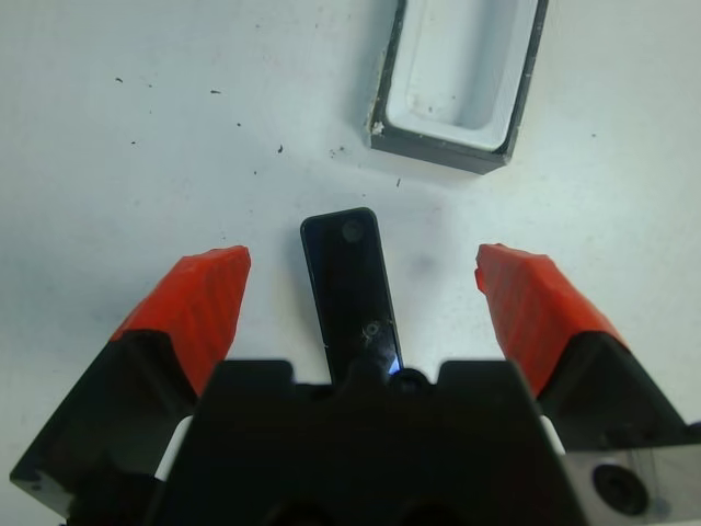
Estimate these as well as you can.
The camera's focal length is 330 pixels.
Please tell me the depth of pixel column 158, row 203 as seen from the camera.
approximately 13 cm
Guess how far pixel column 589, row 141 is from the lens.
approximately 13 cm
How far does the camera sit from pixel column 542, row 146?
approximately 13 cm
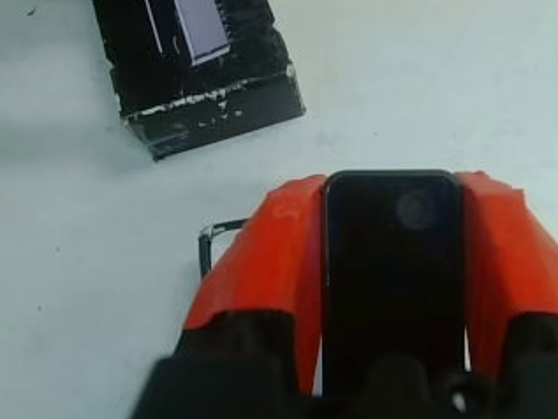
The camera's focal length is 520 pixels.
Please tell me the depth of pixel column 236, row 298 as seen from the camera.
approximately 8 cm
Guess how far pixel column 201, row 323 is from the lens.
approximately 8 cm
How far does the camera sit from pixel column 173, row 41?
approximately 18 cm
